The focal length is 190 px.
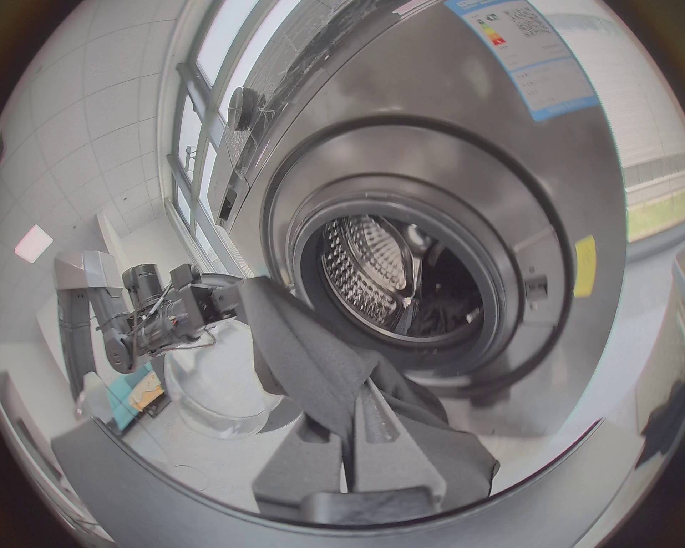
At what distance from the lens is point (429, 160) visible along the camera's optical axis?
0.125 m

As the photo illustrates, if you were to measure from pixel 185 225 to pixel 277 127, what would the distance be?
13.571 feet

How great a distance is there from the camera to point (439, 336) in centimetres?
32.9

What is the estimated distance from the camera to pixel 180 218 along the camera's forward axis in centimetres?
281.5

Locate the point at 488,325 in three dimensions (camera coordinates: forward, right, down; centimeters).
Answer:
(17.0, 16.1, 5.7)

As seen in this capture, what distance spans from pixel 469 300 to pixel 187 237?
419.9 cm

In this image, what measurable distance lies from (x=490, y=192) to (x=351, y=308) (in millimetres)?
359

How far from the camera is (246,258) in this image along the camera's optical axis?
405mm

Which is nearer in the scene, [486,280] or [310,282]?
[486,280]

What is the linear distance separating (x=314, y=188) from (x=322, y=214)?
33 mm

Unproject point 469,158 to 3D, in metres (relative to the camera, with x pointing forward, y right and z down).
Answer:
(0.107, 0.093, -0.085)

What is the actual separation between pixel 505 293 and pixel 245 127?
348 millimetres

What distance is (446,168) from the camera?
4.80 inches

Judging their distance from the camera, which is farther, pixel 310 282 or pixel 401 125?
pixel 310 282

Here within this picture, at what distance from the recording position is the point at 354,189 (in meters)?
0.178

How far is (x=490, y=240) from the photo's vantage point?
133 mm

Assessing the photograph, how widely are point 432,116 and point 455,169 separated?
0.142 feet

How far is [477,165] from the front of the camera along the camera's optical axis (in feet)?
0.347

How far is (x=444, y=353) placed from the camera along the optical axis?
287 millimetres

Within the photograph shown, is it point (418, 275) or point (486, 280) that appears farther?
point (418, 275)

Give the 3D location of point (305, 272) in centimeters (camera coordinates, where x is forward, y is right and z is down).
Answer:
(32.7, -6.8, -0.2)

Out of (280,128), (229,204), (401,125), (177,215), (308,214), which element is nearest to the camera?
(401,125)

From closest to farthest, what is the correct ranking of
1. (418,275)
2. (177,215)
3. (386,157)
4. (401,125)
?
(401,125), (386,157), (418,275), (177,215)
